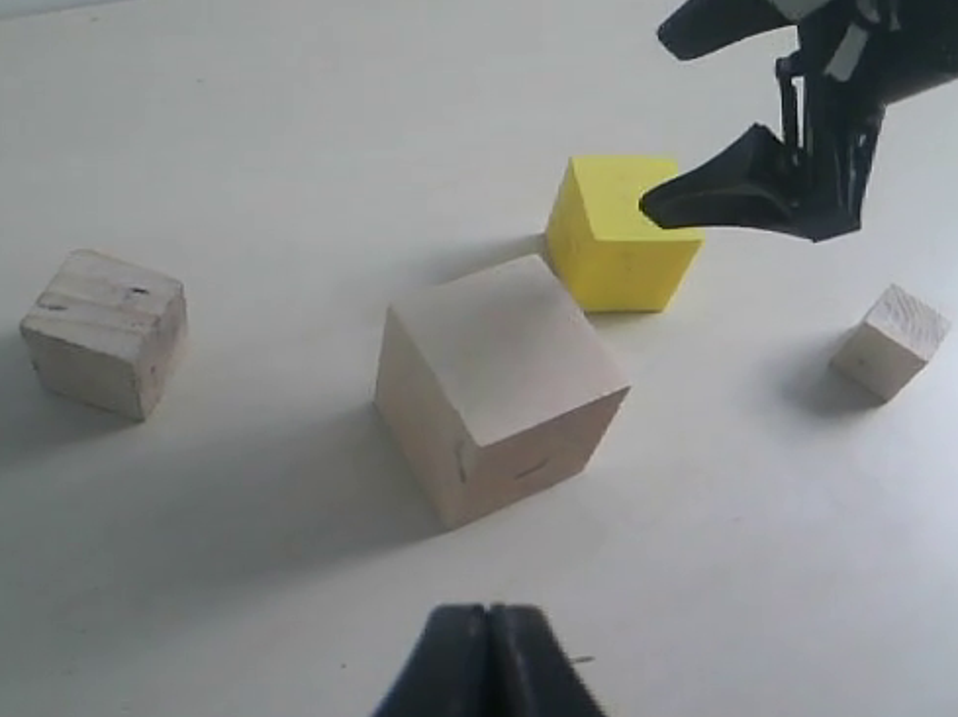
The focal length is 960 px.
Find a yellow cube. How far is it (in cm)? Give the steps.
Location: (618, 263)
Edge pixels: (547, 235), (702, 235)
Size in pixels = 702 - 547 = 155 px
Actual size ≈ 8.8 cm
Distance from the camera = focal length * actual size / size in pixels = 960 * 8.8 / 155 = 54.5 cm
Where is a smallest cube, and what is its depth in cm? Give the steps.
Location: (892, 345)
Edge pixels: (863, 322), (921, 368)
Size in pixels = sqrt((921 - 863)^2 + (368 - 322)^2) = 74 px
Actual size ≈ 3.8 cm
Distance from the camera = focal length * actual size / size in pixels = 960 * 3.8 / 74 = 49.3 cm
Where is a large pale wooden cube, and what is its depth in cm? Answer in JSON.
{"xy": [500, 386], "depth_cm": 39.9}
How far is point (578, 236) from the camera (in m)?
0.50
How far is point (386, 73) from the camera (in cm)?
61.0
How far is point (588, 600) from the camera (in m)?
0.44
